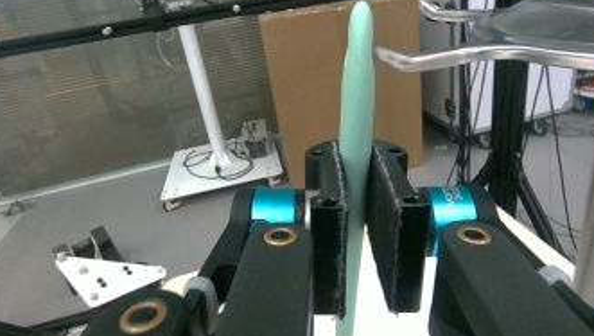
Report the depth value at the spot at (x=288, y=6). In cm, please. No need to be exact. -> About 106 centimetres from the camera.
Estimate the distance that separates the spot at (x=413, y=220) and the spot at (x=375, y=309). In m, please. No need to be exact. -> 0.48 metres
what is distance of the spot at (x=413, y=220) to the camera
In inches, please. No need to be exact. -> About 3 inches from the camera.
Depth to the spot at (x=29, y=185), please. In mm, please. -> Close to 2509 millimetres.
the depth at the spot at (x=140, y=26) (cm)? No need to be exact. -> Looks like 102 centimetres.
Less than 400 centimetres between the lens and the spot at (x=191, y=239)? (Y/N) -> Y
